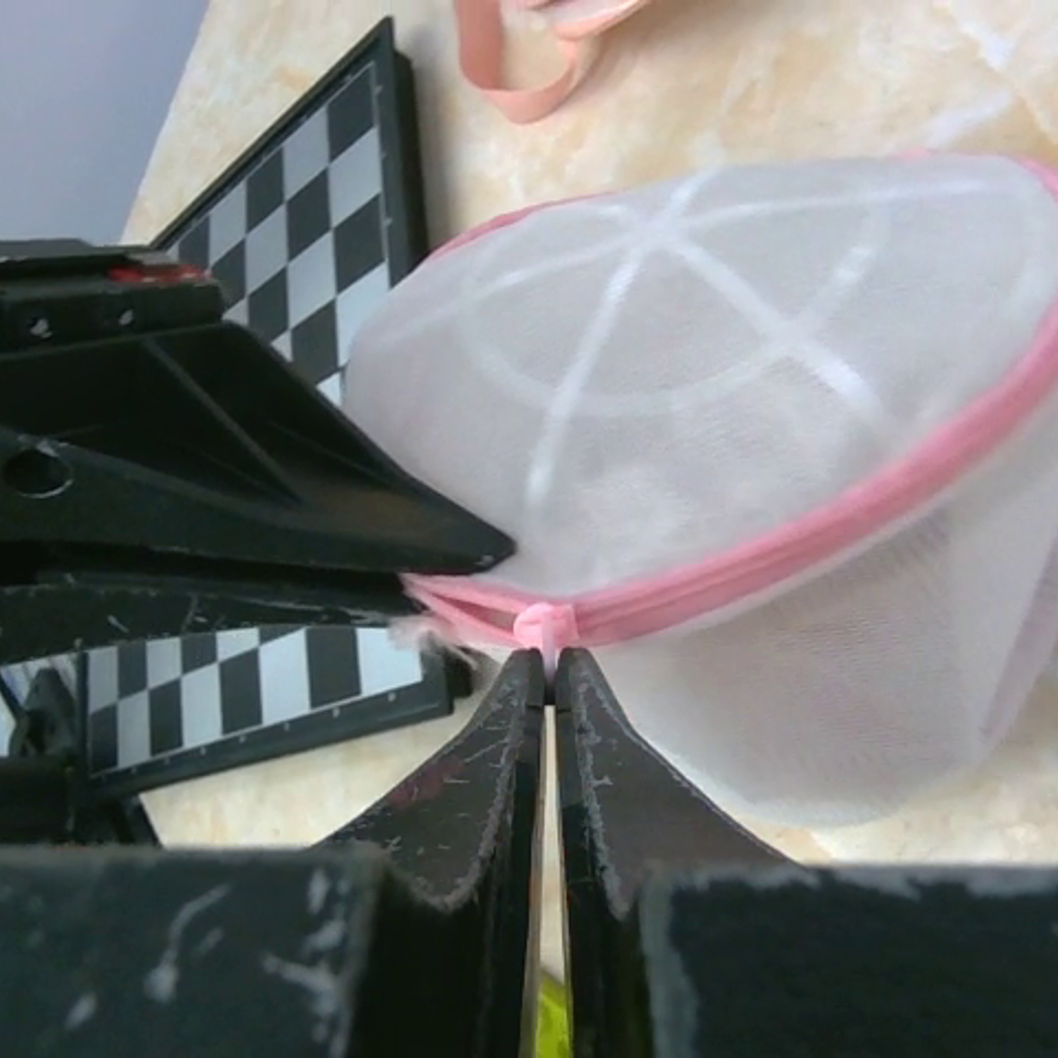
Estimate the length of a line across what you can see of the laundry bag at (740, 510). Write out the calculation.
True size ≈ 13.8 cm
Edge pixels: (721, 169), (757, 813)
Size in the image = √((757 − 721)² + (813 − 169)²) = 645 px
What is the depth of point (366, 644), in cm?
37.7
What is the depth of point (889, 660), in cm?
17.1
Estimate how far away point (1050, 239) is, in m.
0.169
